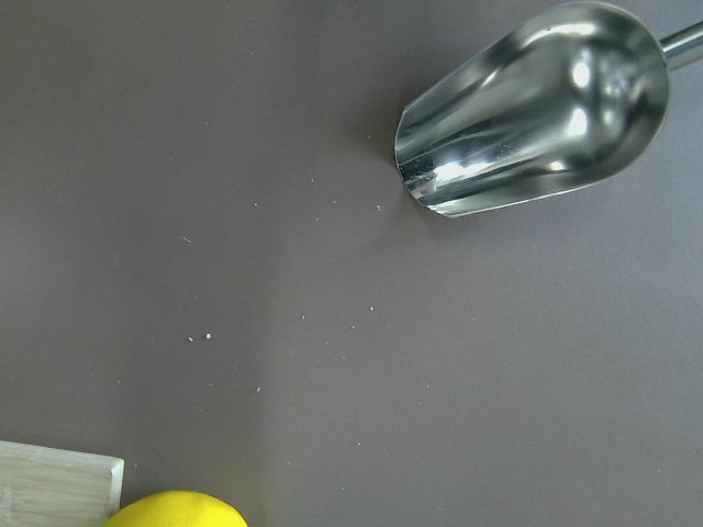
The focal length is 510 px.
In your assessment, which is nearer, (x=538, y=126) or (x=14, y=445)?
(x=538, y=126)

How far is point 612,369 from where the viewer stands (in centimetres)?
33.0

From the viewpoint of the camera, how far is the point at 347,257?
0.32 metres

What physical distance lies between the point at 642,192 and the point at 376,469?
0.24 meters

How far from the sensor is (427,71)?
12.30 inches

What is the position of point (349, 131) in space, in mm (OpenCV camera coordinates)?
(-2, -81, 313)

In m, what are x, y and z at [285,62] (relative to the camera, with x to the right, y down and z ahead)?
(-0.041, -0.121, 0.308)

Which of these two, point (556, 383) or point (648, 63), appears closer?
point (648, 63)

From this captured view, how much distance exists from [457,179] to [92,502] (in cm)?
30.0

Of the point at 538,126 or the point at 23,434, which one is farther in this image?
the point at 23,434

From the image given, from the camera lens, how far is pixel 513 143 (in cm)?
29.3

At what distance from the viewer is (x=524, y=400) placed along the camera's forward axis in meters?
0.33

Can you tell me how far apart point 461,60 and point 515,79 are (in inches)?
1.63

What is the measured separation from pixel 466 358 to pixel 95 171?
258mm

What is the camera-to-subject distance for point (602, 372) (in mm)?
329

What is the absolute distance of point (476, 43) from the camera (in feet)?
1.02

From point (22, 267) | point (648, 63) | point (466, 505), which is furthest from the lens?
point (466, 505)

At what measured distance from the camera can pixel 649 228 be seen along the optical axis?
32.4 centimetres

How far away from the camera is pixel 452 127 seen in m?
0.30

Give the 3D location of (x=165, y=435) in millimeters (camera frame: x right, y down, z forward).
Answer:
(-118, 110, 321)

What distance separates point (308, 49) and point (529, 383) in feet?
0.83

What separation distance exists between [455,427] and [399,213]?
14.3 cm

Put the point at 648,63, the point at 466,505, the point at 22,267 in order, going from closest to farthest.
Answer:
the point at 648,63 < the point at 22,267 < the point at 466,505
